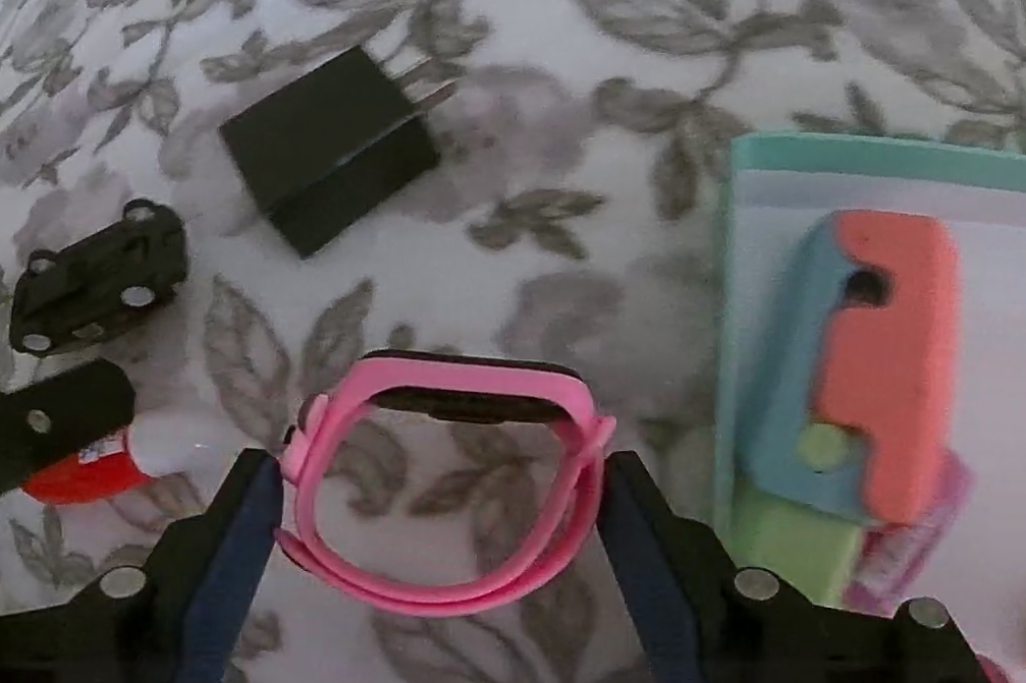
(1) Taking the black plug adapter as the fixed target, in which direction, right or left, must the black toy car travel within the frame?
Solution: Right.
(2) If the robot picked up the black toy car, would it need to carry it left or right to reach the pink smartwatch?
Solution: Right.
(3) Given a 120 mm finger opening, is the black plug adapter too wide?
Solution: No.
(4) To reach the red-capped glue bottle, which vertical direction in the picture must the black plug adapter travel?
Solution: Down.
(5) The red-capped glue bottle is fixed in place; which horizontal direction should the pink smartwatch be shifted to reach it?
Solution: Left.
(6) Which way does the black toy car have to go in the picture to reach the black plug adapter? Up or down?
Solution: Up.
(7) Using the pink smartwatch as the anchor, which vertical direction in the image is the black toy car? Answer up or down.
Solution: Up.
